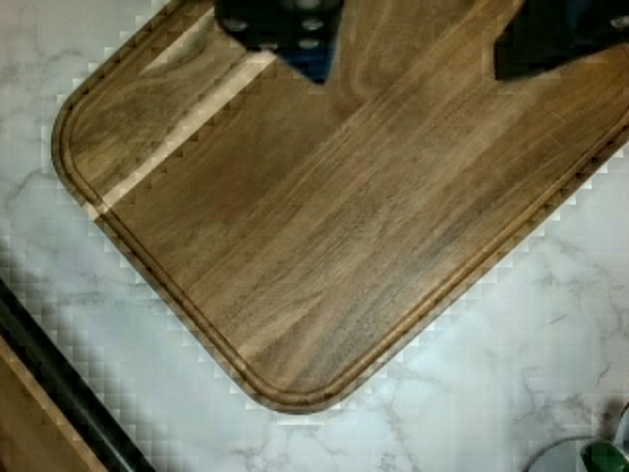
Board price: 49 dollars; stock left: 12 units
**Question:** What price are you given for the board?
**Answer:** The board's price is 49 dollars.

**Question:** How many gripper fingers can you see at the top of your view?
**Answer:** You can see two gripper fingers.

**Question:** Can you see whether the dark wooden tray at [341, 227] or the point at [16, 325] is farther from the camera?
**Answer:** It's the dark wooden tray.

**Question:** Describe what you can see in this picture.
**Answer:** A wooden cutting board with rounded corners and a groove around its edge lies on a white marble-look surface, with two dark gripper fingers at the top and part of a shiny object with some green at the bottom right.

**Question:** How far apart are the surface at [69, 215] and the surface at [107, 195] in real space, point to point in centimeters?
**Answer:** The distance is about 3.6 centimetres.

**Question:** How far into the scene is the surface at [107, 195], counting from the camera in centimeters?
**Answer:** 46.0 centimetres or so.

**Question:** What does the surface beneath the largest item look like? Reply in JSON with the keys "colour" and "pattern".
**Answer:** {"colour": "white", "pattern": "grey marble-like veins"}

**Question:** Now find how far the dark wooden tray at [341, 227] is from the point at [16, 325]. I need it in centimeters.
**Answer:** 22.7 centimetres or so.

